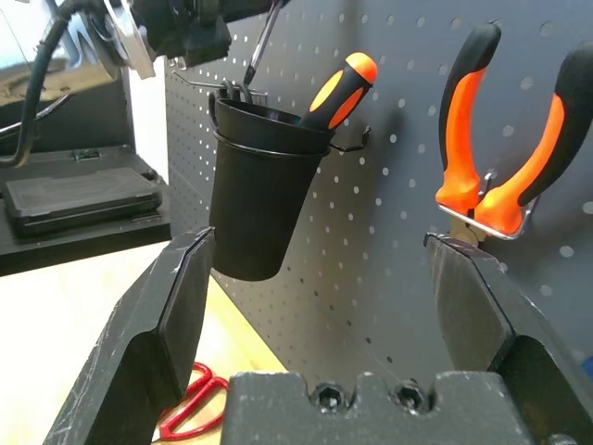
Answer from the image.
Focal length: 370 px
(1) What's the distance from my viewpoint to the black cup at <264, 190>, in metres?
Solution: 0.240 metres.
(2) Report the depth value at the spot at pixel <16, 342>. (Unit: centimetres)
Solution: 43.4 centimetres.
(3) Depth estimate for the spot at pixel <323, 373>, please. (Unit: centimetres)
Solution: 37.9 centimetres.
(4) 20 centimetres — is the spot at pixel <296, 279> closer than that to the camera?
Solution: No.
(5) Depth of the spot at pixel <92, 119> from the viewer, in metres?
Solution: 1.323 metres.
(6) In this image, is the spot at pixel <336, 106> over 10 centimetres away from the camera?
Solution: Yes.
